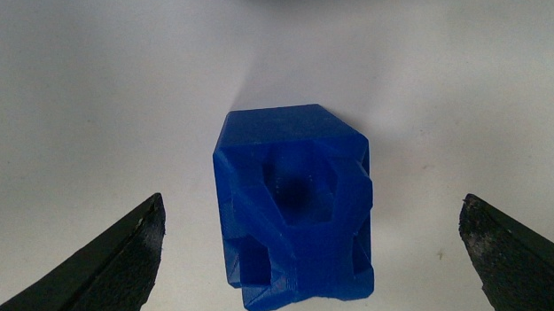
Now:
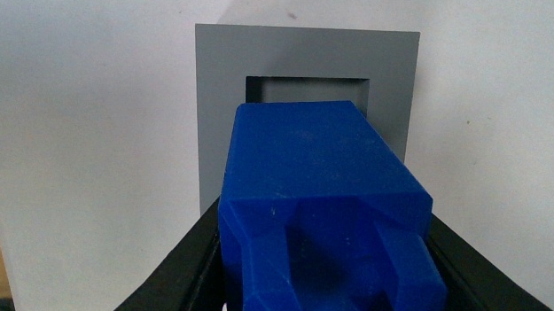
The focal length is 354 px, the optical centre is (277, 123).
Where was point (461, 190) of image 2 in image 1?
out of view
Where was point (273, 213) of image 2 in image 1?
moved
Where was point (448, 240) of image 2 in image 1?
on the gripper
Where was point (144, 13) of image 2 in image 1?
out of view
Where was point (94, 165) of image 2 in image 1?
out of view
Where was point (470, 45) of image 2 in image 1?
out of view
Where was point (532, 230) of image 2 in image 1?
out of view
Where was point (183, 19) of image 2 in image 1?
out of view
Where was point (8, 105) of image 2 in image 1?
out of view
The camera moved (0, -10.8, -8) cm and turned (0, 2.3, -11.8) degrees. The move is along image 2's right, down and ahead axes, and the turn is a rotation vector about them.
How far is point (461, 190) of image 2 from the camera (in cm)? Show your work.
Same point in image 1: out of view, so can't triangulate
Depth ≈ 26.1 cm
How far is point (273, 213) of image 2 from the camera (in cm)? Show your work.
Same point in image 1: it moved, so can't triangulate
Depth ≈ 7.0 cm
